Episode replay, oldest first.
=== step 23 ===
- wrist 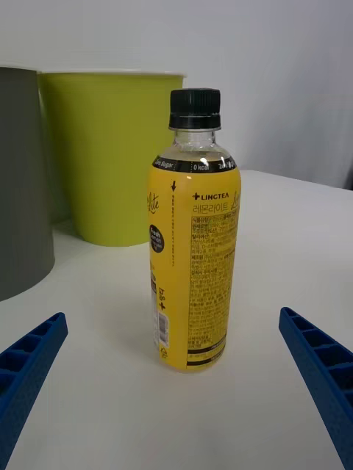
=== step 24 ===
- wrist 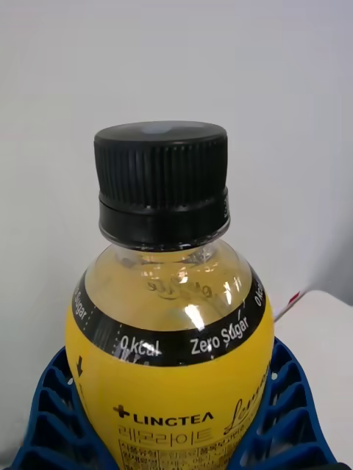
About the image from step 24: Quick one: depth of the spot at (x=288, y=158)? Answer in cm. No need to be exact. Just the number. 38
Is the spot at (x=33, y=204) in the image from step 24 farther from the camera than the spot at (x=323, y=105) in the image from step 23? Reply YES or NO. NO
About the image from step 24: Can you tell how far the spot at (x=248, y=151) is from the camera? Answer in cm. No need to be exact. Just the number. 34
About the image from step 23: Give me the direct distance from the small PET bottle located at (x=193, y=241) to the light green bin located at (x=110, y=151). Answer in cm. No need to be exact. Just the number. 23
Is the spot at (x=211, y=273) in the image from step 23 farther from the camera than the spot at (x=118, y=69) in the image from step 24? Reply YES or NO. NO
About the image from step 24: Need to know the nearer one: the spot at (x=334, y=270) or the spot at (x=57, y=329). spot at (x=57, y=329)
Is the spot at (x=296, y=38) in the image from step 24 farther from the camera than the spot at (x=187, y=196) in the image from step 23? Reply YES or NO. YES
